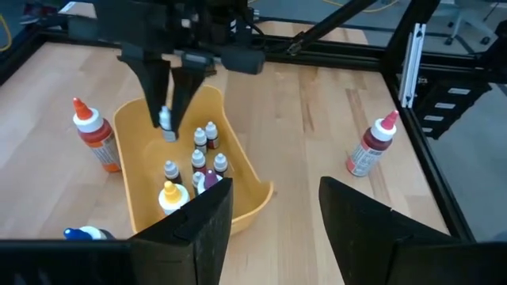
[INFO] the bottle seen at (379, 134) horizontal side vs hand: Right
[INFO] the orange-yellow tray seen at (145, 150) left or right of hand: Left
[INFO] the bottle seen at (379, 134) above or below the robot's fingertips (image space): Above
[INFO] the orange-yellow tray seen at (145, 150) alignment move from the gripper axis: 17.2 cm left, 7.9 cm down
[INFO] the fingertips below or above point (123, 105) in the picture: Below
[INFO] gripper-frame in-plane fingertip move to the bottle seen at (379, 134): 14.3 cm right, 4.1 cm down
